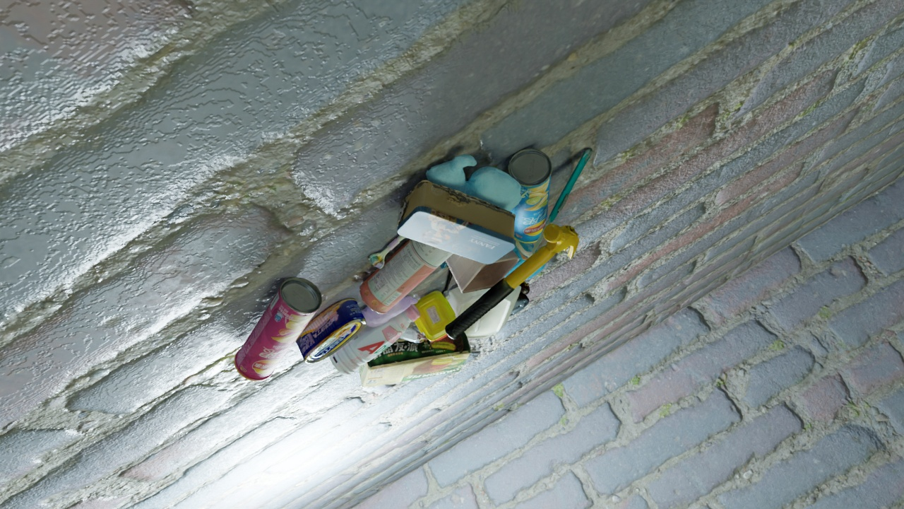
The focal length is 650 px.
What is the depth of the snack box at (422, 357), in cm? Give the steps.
Edges: (360, 370), (470, 347)
True size parallel to the image plane ≈ 25.6 cm
Size in the image = √((470 - 360)² + (370 - 347)²) = 112 px
Distance = focal length × true size / size in the image = 650 × 25.6 / 112 = 148.6 cm
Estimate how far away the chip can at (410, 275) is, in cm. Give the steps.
Edges: (369, 307), (431, 246)
True size parallel to the image plane ≈ 14.7 cm
Size in the image = √((431 - 369)² + (307 - 246)²) = 87 px
Distance = focal length × true size / size in the image = 650 × 14.7 / 87 = 109.8 cm
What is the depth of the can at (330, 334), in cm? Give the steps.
Edges: (301, 353), (359, 306)
True size parallel to the image plane ≈ 13.8 cm
Size in the image = √((359 - 301)² + (353 - 306)²) = 75 px
Distance = focal length × true size / size in the image = 650 × 13.8 / 75 = 119.6 cm
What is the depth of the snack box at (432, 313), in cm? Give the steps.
Edges: (421, 297), (446, 337)
True size parallel to the image plane ≈ 9.7 cm
Size in the image = √((446 - 421)² + (337 - 297)²) = 47 px
Distance = focal length × true size / size in the image = 650 × 9.7 / 47 = 134.1 cm
